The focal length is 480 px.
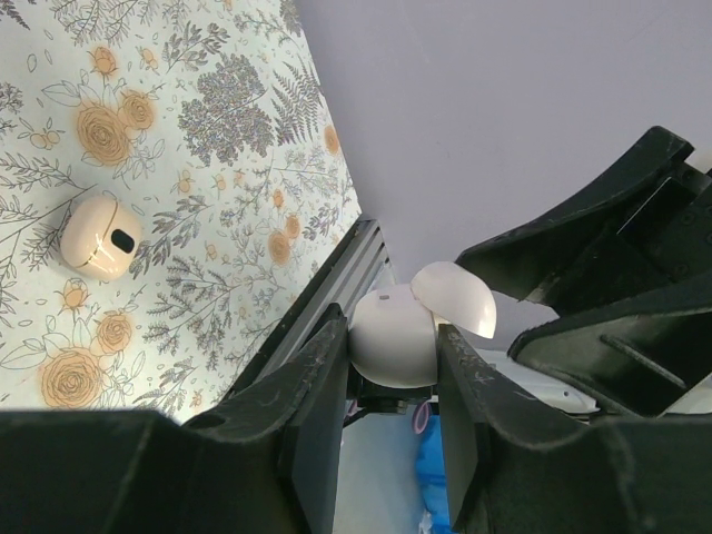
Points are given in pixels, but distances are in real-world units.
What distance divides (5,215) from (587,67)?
2.027ft

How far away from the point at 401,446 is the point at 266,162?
0.527 m

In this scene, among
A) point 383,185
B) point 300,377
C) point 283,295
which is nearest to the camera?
point 300,377

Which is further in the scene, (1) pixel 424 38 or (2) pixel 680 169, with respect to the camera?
(1) pixel 424 38

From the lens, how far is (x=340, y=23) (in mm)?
651

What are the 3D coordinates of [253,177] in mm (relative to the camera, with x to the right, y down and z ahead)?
(-106, -94, 513)

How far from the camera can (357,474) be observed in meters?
0.658

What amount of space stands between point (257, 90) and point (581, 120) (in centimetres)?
41.7

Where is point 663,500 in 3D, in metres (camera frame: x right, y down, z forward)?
(0.020, 0.015, 0.028)

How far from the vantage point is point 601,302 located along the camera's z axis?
221mm

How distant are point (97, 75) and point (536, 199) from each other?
56.7 cm

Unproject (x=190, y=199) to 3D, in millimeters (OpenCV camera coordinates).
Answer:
(-143, -59, 432)

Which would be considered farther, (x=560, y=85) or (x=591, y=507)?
(x=560, y=85)

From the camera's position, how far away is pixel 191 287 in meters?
0.421

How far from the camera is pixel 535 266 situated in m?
0.213

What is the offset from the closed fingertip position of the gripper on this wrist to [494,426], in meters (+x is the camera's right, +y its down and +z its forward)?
(0.009, 0.003, -0.081)

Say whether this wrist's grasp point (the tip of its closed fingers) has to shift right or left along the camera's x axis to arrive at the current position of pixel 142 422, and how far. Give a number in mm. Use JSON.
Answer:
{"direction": "left", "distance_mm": 26}

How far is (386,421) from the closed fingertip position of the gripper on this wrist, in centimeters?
65.7

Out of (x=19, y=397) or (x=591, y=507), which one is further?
(x=19, y=397)

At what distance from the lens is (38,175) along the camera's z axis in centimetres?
31.6

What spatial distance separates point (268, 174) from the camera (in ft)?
1.776

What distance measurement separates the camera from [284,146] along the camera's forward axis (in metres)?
0.575

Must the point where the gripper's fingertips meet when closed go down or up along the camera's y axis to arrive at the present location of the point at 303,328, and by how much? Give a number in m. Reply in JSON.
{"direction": "down", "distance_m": 0.052}

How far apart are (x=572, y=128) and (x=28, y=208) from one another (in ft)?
1.991

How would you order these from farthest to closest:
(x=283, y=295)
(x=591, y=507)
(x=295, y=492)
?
(x=283, y=295) > (x=295, y=492) > (x=591, y=507)

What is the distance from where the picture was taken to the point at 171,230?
40.8 centimetres

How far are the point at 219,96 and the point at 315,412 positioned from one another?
45.9 cm
